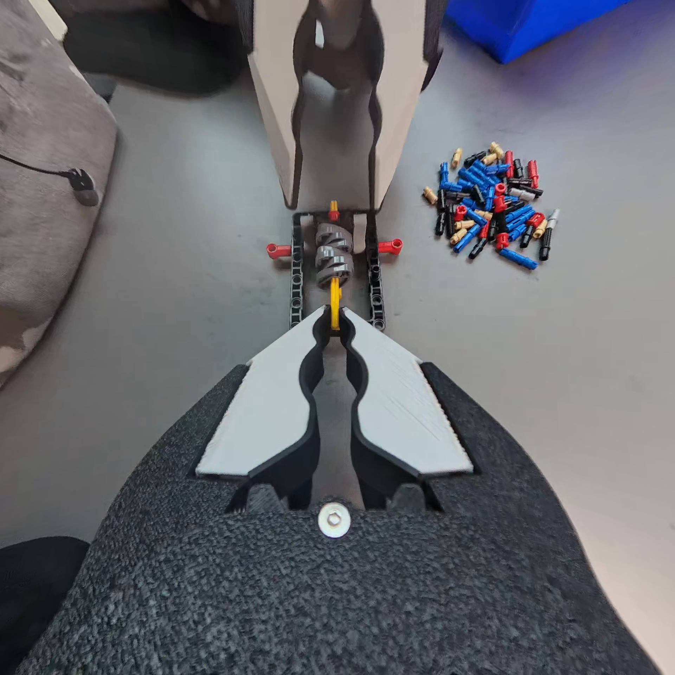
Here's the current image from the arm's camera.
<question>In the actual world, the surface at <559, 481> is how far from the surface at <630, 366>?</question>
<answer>roughly 8.2 cm</answer>
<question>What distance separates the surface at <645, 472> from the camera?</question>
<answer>It's 15.1 cm away.</answer>
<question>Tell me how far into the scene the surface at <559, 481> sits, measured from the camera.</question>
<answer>15.1 cm from the camera.</answer>
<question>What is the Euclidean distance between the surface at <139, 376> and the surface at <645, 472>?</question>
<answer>It comes to 29.1 cm.</answer>
